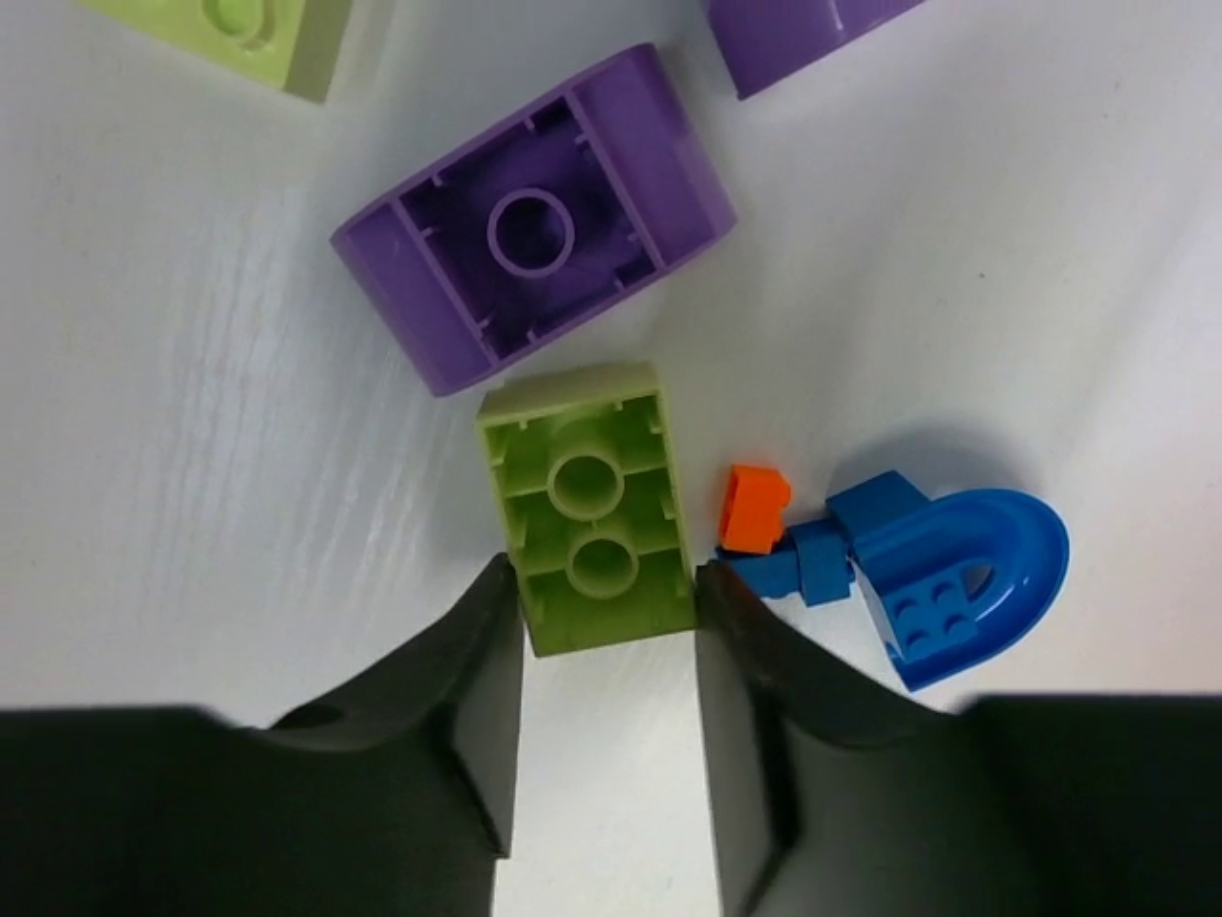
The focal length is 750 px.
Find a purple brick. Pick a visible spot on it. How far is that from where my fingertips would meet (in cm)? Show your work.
Where the fingertips would meet: pixel (610, 577), depth ≈ 14.9 cm
Purple brick: pixel (587, 195), depth ≈ 11.4 cm
Forward = object depth − fingertip depth = 11.4 − 14.9 = -3.5 cm
Right of the fingertips ≈ -0.3 cm
Down from the fingertips ≈ -6.3 cm
Total distance = √(forward² + right² + down²) = √((-3.5)² + (-0.3)² + (-6.3)²) = 7.2 cm
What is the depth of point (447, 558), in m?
0.15
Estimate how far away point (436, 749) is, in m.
0.07
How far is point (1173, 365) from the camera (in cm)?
15.0
